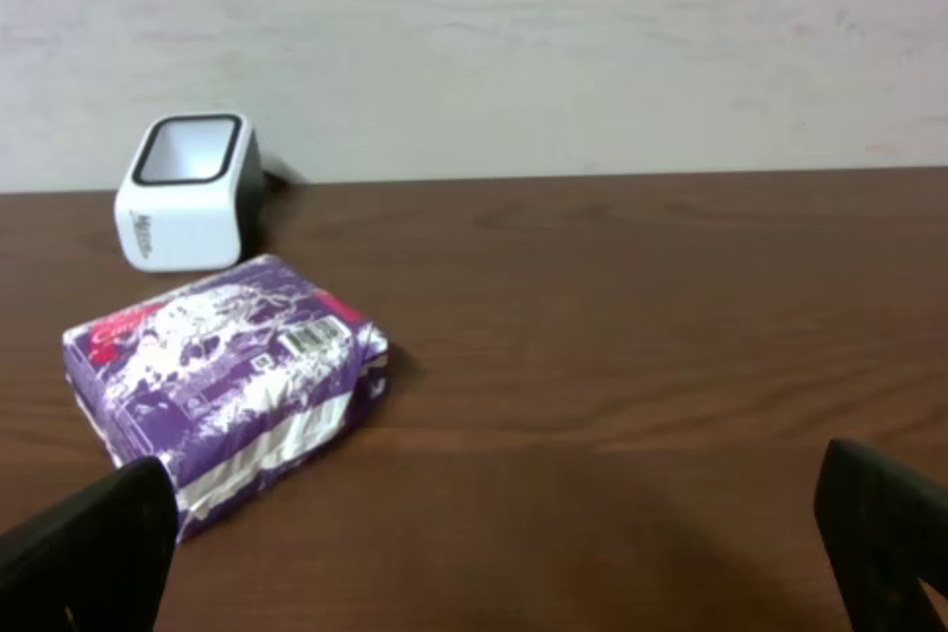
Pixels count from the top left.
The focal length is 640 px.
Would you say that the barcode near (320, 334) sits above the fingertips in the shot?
yes
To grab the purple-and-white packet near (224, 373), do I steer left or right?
left
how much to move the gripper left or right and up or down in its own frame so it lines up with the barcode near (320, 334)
3.1 inches to the left, then 3.2 inches down
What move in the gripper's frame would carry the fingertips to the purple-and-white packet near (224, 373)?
4.5 inches to the left, then 3.3 inches down, then 6.5 inches forward
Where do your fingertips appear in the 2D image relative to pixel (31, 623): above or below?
above
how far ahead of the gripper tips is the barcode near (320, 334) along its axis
7.7 inches
